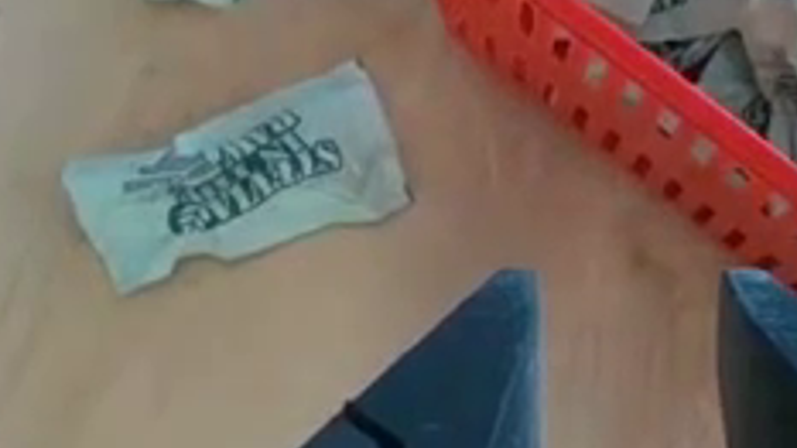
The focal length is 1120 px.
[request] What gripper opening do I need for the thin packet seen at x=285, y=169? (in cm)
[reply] 2.4 centimeters
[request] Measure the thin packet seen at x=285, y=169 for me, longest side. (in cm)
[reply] 5.3 centimeters
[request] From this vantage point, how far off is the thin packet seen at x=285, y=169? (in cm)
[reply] 19.4 centimeters
